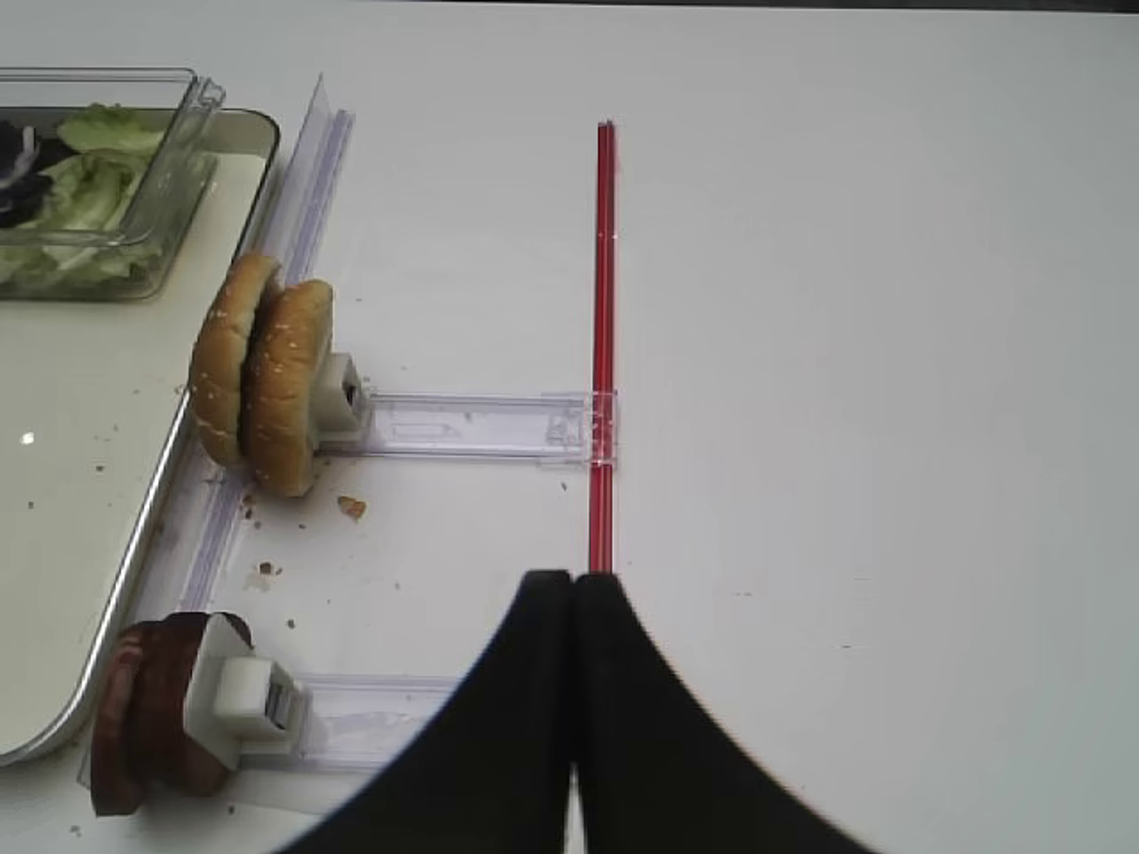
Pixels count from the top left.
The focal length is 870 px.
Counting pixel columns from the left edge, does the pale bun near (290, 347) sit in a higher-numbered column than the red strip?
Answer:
no
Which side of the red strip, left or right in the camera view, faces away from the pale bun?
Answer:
right
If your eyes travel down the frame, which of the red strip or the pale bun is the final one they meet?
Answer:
the pale bun
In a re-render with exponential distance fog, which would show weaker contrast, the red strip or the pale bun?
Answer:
the red strip
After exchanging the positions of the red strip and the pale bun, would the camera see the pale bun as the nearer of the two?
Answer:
no
